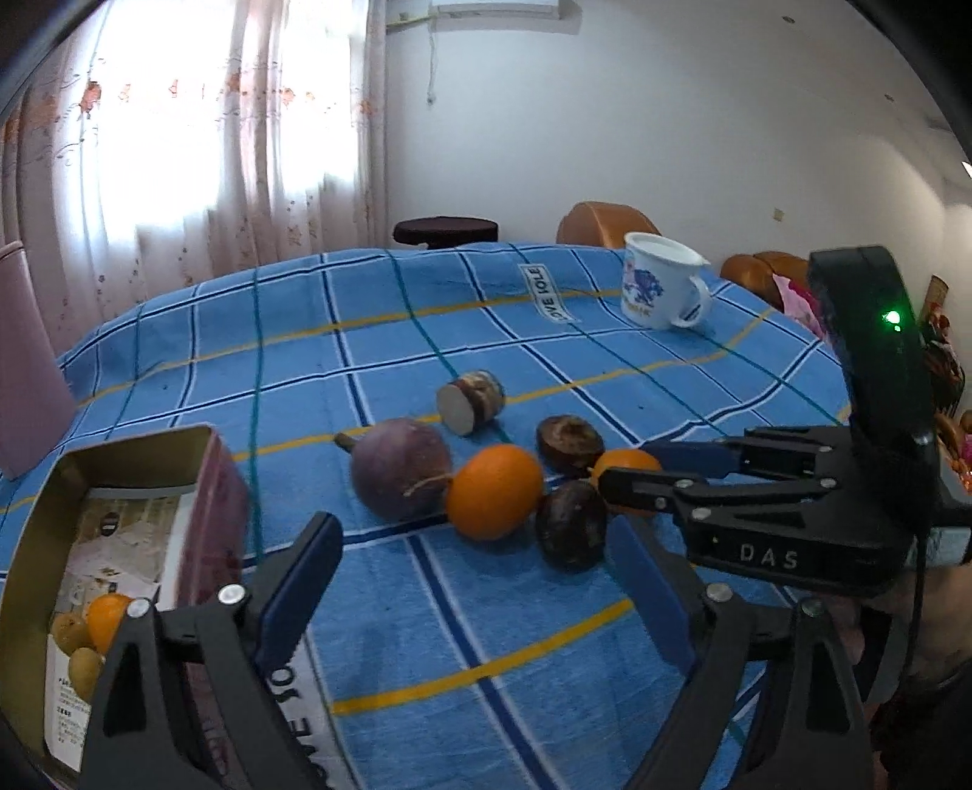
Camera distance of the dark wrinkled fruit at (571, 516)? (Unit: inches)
6.0 inches from the camera.
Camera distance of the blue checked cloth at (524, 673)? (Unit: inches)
4.7 inches from the camera.
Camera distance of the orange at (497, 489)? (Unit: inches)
6.0 inches from the camera.
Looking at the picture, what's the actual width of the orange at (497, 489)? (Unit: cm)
Around 4.7 centimetres, I'd say.
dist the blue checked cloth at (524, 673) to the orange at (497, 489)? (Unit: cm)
Somewhere around 7.8 centimetres.
